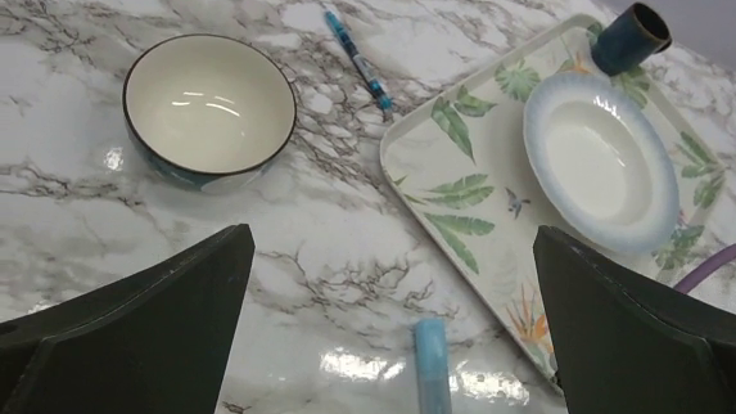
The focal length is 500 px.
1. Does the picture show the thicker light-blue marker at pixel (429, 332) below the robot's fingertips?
Yes.
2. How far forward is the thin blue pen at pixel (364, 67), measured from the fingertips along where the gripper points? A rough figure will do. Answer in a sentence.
I'd say 31 cm.
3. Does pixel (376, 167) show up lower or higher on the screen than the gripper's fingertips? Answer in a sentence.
Pixel (376, 167) is higher in the image.
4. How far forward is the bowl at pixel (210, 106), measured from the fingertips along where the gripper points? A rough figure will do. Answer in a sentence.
I'd say 20 cm.
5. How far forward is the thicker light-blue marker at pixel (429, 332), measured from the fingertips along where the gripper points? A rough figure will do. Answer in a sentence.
I'd say 8 cm.
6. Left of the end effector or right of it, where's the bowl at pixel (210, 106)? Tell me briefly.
Left.
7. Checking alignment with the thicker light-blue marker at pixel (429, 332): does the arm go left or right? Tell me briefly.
Should be right.
